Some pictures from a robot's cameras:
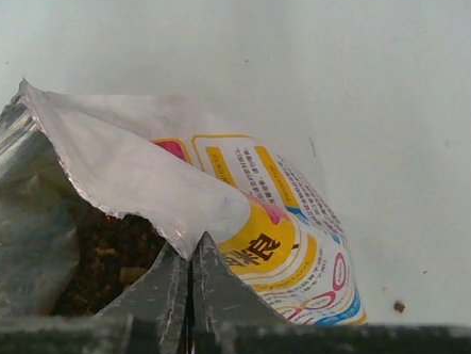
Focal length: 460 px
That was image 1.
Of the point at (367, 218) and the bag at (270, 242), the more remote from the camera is the point at (367, 218).
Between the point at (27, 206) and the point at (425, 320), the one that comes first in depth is the point at (27, 206).
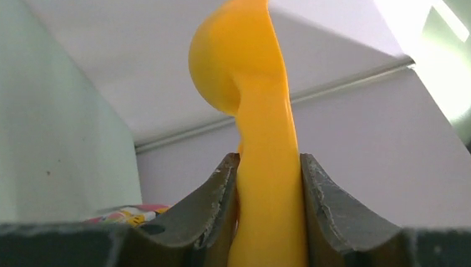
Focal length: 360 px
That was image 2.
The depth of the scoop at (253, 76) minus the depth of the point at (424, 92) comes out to -93 centimetres.
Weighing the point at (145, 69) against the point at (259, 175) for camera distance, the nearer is the point at (259, 175).
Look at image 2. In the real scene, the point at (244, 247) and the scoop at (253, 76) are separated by 8 centimetres, point to point.
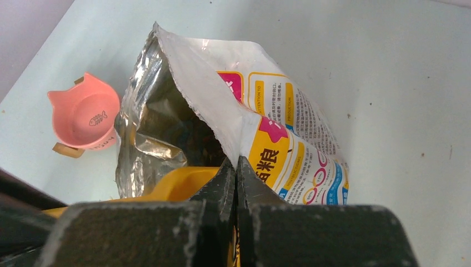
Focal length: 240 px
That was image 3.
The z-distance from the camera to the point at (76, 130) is 45 centimetres.
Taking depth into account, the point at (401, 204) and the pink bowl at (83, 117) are 58 centimetres apart.
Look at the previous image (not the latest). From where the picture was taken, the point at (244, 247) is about 10 centimetres away.
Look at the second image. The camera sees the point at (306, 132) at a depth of 109 centimetres.
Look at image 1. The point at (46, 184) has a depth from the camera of 24 centimetres.
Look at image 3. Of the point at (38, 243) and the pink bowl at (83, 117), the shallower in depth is the point at (38, 243).
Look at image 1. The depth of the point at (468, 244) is 45 centimetres.
